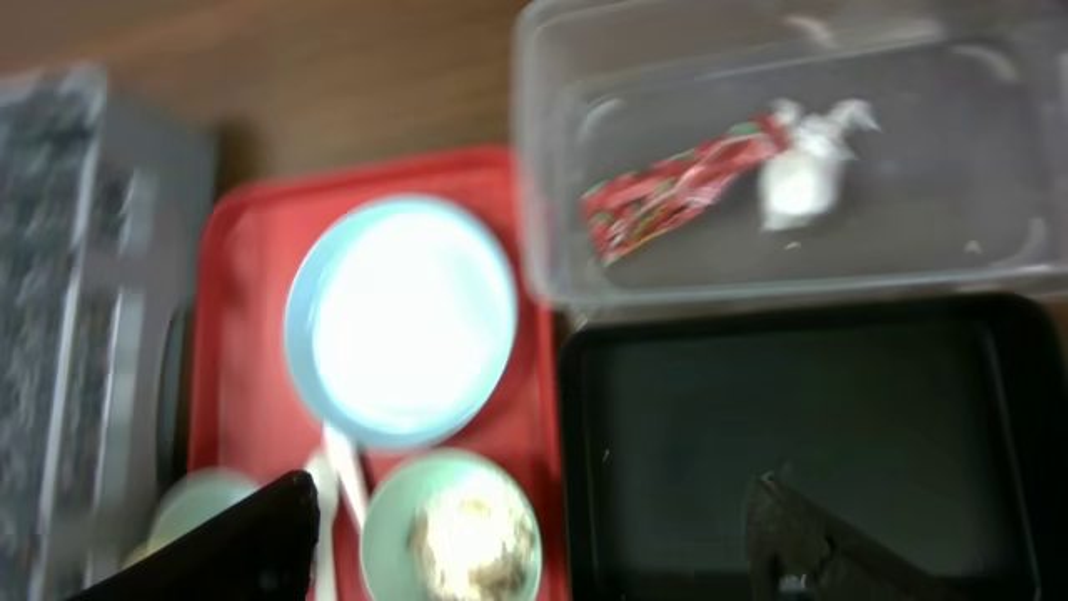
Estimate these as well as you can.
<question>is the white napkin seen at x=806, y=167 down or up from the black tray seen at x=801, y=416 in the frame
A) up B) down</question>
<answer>A)</answer>
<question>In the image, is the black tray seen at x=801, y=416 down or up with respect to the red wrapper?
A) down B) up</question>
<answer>A)</answer>
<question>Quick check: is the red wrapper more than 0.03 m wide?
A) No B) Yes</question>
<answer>B)</answer>
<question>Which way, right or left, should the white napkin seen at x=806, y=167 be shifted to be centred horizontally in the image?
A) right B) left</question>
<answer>B)</answer>
